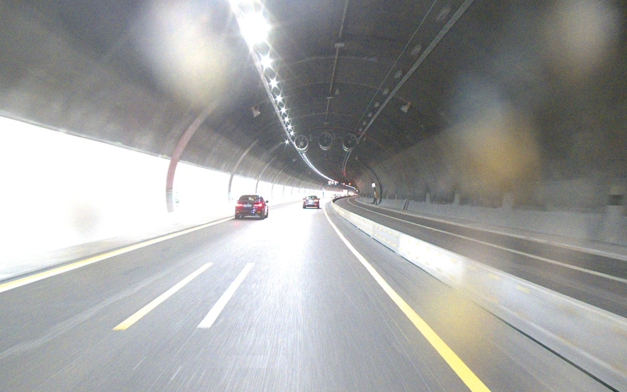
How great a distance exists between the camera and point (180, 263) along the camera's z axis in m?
12.6

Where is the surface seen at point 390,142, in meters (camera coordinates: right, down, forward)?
(7.19, -4.73, 52.86)

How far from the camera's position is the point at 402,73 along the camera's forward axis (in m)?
29.0

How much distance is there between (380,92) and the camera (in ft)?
118

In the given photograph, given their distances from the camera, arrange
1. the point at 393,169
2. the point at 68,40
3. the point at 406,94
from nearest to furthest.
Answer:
the point at 68,40 → the point at 406,94 → the point at 393,169

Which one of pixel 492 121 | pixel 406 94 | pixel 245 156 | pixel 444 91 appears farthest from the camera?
pixel 245 156

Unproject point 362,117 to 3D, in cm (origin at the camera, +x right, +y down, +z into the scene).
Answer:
(413, -630, 4790)

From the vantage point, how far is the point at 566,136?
69.2ft

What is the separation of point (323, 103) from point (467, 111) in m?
16.3

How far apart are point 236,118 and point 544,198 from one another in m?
18.3

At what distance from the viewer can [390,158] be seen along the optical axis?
200 feet

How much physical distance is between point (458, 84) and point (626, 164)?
10.1m

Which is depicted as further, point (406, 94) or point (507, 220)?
point (406, 94)

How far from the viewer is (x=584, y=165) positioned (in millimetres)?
20406

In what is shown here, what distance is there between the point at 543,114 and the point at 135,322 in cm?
1914

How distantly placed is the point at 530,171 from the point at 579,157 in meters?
4.72

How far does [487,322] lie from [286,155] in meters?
68.8

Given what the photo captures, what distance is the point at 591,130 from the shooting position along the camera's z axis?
19.2m

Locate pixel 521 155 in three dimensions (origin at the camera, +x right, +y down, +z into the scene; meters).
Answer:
(9.49, -1.76, 25.86)

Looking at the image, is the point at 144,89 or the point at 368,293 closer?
the point at 368,293

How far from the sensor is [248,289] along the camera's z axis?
360 inches

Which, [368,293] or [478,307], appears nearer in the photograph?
[478,307]

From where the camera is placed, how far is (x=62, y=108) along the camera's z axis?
14663 millimetres
